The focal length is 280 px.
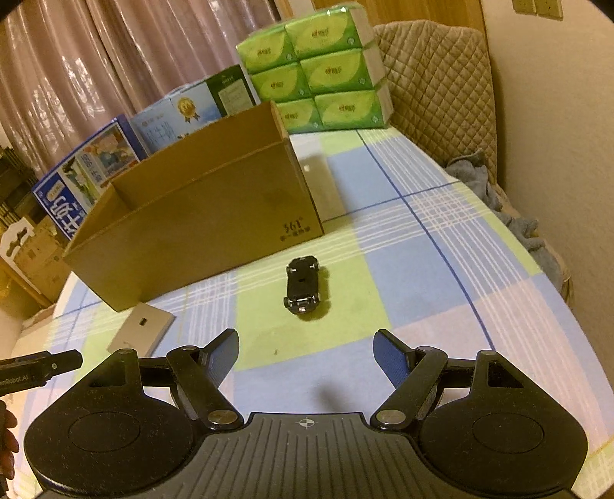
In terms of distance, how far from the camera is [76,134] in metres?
1.167

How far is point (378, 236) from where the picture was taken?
31.3cm

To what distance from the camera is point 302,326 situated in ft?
0.866

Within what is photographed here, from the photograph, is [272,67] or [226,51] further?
[226,51]

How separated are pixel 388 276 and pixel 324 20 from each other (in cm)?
44.1

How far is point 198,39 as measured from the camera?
1.019 m

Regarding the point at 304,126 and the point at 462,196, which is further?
the point at 304,126

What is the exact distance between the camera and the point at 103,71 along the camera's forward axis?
980 millimetres

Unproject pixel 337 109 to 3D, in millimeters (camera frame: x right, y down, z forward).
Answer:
(61, -304, 499)

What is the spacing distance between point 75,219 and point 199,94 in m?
0.415

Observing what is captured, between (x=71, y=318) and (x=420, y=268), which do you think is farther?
(x=71, y=318)

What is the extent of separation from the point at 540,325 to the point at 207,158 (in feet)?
1.669

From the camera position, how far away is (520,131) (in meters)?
0.599

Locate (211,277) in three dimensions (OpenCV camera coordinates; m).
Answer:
(-0.122, 0.015, 0.356)

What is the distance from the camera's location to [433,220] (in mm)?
302

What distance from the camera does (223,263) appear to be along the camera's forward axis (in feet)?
1.121

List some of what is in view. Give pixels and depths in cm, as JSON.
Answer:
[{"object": "black toy car", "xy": [302, 285], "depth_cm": 27.0}, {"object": "grey cloth", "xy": [474, 174], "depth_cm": 66.0}]

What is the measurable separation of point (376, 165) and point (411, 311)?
0.861ft
